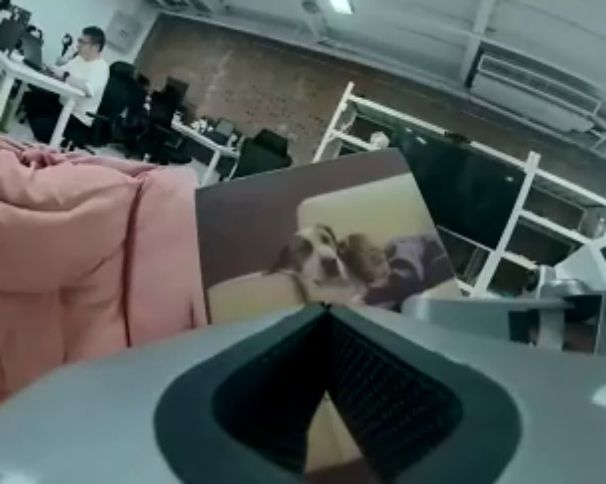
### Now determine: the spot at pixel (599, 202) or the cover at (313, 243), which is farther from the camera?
the spot at pixel (599, 202)

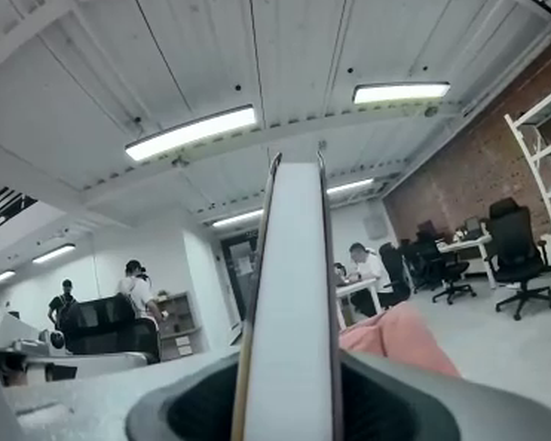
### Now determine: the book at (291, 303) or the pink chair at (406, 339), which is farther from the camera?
the pink chair

